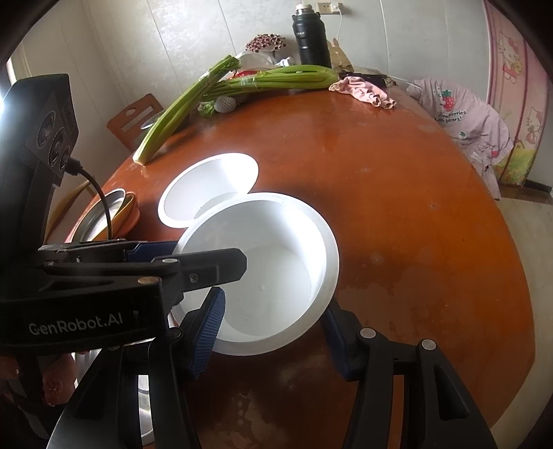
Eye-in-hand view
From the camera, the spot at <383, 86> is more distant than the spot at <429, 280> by 12.2 inches.
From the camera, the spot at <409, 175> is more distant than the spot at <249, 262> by 2.1 inches.
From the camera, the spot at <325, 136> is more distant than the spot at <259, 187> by 1.9 inches.
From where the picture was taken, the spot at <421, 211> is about 7.3 inches away.
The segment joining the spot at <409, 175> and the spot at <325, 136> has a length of 5.9 inches.
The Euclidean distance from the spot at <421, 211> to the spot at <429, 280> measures 3.1 inches.
